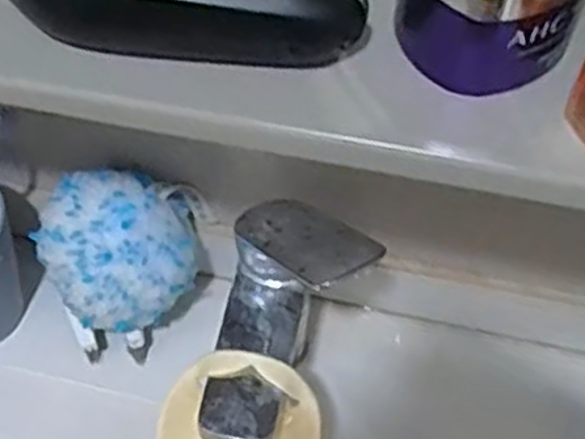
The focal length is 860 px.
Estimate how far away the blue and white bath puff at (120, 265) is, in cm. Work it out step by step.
Edge pixels: (94, 170), (94, 362)
Real size ≈ 12.2 cm
Size in the image = 362 - 170 = 192 px
Distance = focal length × real size / size in the image = 860 × 12.2 / 192 = 54.6 cm
